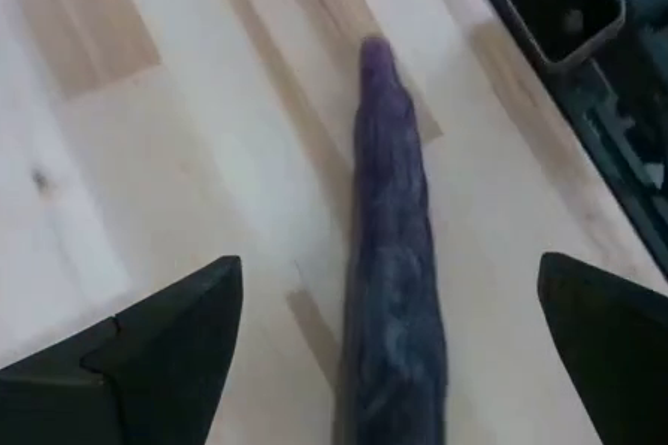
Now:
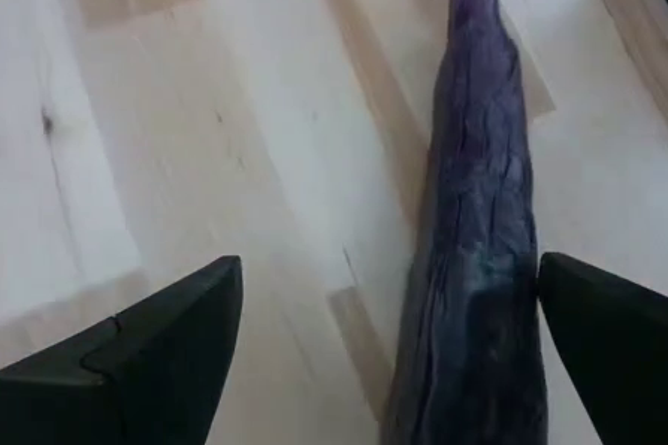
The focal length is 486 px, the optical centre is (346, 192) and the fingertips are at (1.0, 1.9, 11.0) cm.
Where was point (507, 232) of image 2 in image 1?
[411, 231]
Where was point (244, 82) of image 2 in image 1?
[200, 132]
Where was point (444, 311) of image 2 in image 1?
[370, 296]
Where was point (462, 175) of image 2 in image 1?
[377, 192]
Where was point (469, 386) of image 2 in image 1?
[393, 346]
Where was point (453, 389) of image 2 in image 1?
[382, 349]
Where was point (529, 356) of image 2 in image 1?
[432, 319]
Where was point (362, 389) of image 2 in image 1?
[317, 363]
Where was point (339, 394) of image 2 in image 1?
[301, 371]
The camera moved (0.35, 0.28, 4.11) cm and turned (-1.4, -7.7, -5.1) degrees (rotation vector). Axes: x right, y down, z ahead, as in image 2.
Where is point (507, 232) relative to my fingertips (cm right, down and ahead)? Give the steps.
In image 1: (411, 231)
Lens distortion: small
Corrected for the turn = (411, 231) rotated by (1.4, 7.7, 5.1) degrees = (476, 229)
Disparity in x = 476 - 507 = -31 px
Pixels from centre = 476 - 346 = 130 px
Depth = (focal length * move right - pixels from centre * move ahead) / disparity = (486 * 0.35 - 130 * 4.11) / (-31) = (170.1 - 534.3) / (-31) = -364.2 / (-31) = 11.7 cm
Right of the camera = (x - centre x) * depth / focal length = (507 - 346) * 11.7 / 486 = 3.9 cm
Down from the camera = (y - centre y) * depth / focal length = (232 - 192) * 11.7 / 486 = 1.0 cm
Offset = (right, down, depth) - fingertips = (3.9, 1.0, 11.7) - (1.0, 1.9, 11.0) = (2.9, -0.9, 0.7) cm
Is that point where the fingertips would close? maybe
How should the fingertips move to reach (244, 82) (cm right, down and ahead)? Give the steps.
In image 1: (200, 132)
Lens distortion: small
Corrected for the turn = (200, 132) rotated by (1.4, 7.7, 5.1) degrees = (275, 112)
Disparity in x = 275 - 244 = 31 px
Pixels from centre = 275 - 346 = -71 px
Depth = (focal length * move right - pixels from centre * move ahead) / disparity = (486 * 0.35 - (-71) * 4.11) / 31 = (170.1 - (-291.81)) / 31 = 461.91 / 31 = 14.9 cm
Right of the camera = (x - centre x) * depth / focal length = (244 - 346) * 14.9 / 486 = -3.1 cm
Down from the camera = (y - centre y) * depth / focal length = (82 - 192) * 14.9 / 486 = -3.4 cm
Offset = (right, down, depth) - fingertips = (-3.1, -3.4, 14.9) - (1.0, 1.9, 11.0) = (-4.1, -5.3, 3.9) cm
Is that point where the fingertips would close? no
